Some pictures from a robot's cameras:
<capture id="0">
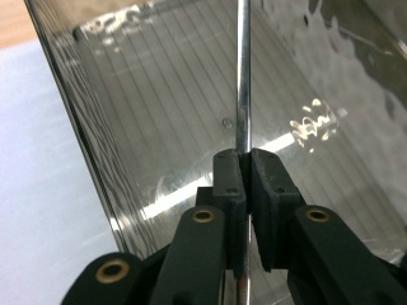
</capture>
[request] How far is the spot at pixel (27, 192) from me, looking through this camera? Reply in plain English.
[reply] 18.2 cm.
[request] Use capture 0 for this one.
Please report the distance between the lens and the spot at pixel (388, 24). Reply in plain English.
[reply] 17.7 cm from the camera.
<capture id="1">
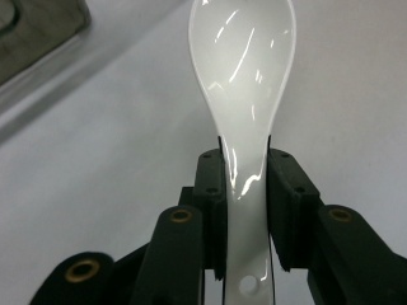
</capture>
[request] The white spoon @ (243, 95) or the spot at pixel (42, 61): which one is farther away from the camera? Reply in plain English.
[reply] The spot at pixel (42, 61) lies farther out.
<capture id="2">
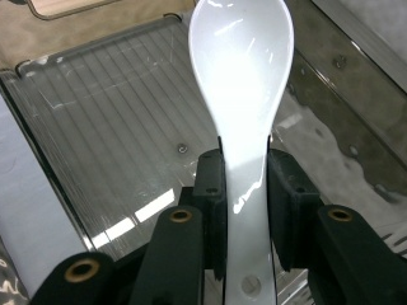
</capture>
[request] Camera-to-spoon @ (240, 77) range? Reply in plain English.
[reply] 8.8 cm.
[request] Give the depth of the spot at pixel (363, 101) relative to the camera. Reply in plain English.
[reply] Looks like 19.1 cm.
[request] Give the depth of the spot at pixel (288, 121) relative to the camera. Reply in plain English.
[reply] Looks like 23.1 cm.
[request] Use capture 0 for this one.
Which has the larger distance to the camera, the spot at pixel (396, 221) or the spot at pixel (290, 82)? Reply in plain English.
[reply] The spot at pixel (290, 82), I'd say.
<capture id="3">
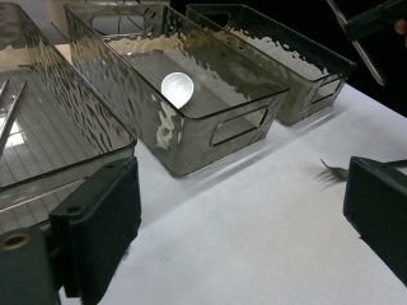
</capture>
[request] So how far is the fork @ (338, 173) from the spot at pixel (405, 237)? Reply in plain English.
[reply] Estimated: 29.6 cm.
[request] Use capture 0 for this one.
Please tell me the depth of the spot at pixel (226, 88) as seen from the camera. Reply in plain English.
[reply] Close to 20.4 cm.
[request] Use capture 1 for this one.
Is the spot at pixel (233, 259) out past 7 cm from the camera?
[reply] Yes.
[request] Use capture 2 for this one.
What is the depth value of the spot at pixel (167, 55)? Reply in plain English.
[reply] The spot at pixel (167, 55) sits about 24.9 cm away.
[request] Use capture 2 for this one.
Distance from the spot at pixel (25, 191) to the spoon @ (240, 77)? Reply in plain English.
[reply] 16.8 cm or so.
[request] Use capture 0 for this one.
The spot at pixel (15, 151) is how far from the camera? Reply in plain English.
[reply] About 19.1 cm from the camera.
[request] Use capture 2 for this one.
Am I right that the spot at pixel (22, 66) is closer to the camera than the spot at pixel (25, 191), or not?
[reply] No.
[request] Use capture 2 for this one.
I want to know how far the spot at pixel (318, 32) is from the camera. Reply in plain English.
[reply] Around 19.4 cm.
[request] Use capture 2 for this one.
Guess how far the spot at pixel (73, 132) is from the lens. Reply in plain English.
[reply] The camera is 20.6 cm from the spot at pixel (73, 132).
